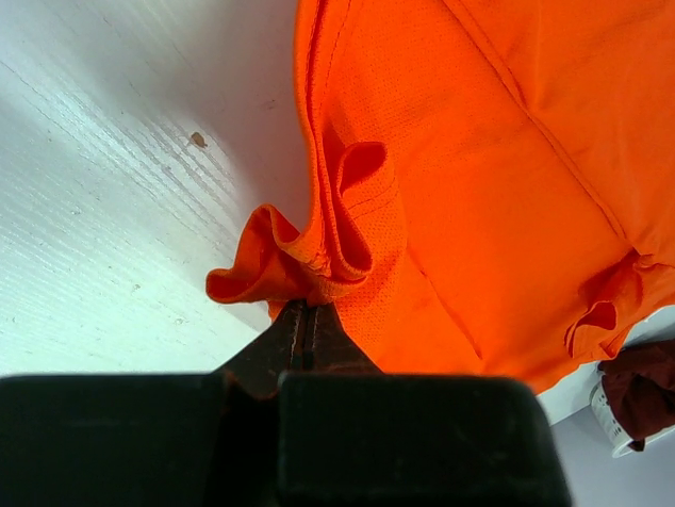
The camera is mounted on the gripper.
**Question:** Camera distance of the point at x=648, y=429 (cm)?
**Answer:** 58.8 centimeters.

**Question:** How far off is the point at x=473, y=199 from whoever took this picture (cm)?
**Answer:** Estimated at 22.3 centimeters.

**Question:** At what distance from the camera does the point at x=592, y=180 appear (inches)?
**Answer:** I'd estimate 9.6 inches.

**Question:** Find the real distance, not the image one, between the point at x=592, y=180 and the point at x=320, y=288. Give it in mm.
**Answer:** I get 198 millimeters.

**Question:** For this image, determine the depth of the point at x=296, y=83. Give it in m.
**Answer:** Close to 0.132 meters.

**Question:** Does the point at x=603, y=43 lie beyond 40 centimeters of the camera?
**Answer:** No.

